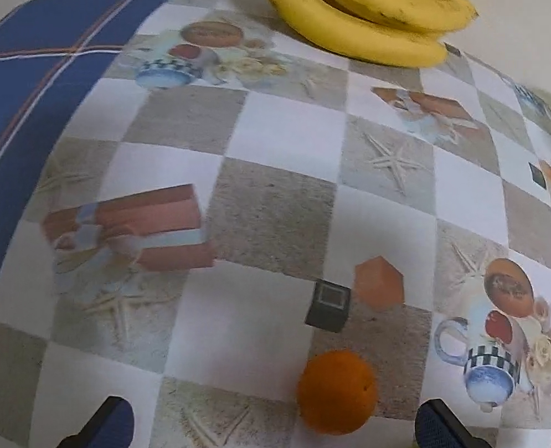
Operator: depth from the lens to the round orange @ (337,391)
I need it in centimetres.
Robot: 12.1 cm or so.
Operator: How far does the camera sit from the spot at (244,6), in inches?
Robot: Its depth is about 11.3 in.
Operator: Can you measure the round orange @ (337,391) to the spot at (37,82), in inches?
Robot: Straight line: 12.3 in.
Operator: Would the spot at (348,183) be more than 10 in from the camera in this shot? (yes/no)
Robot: No
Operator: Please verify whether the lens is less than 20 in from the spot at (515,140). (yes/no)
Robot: Yes
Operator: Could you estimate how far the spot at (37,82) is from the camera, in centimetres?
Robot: About 22.1 cm from the camera.
